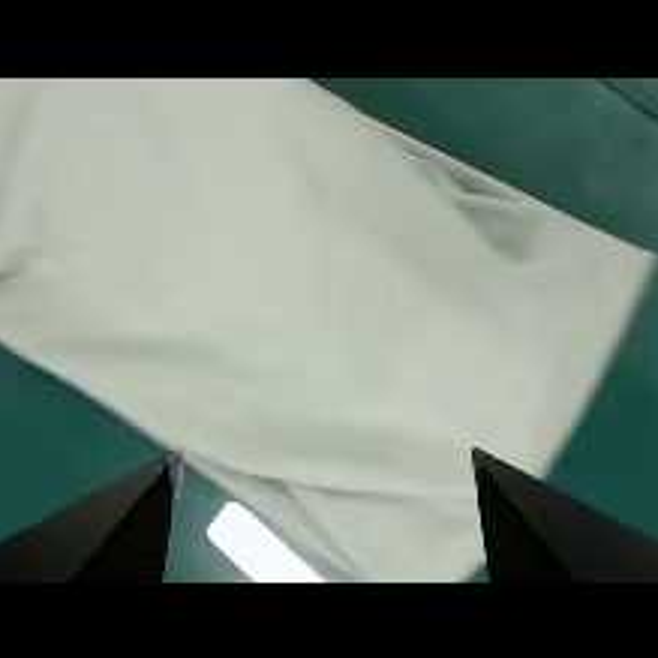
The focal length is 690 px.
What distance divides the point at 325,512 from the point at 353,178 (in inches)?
6.63

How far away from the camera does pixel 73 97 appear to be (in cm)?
37.6

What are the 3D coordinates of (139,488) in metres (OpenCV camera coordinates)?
(-0.039, 0.033, 0.138)

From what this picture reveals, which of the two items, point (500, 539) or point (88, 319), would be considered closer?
point (500, 539)

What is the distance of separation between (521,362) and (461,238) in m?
0.066

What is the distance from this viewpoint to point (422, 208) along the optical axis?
343mm

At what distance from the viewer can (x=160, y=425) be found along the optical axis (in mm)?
363

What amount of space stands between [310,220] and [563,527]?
9.77 inches

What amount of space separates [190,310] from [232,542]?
4.92 inches

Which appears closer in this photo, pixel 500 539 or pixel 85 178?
pixel 500 539

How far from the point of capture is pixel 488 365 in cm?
33.6

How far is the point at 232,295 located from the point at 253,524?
12.1 centimetres

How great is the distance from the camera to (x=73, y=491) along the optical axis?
0.378 metres

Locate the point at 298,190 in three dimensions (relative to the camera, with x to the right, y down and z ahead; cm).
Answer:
(-1.5, -7.0, 35.4)

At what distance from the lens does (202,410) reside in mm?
360

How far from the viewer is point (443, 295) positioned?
34.1cm

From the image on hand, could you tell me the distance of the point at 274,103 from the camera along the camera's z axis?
355mm

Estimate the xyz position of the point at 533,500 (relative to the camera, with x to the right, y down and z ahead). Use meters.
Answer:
(0.041, 0.035, 0.140)

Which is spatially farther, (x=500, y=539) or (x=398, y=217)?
(x=398, y=217)

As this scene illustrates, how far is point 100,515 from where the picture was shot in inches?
4.85

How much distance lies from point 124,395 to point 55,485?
0.230 feet
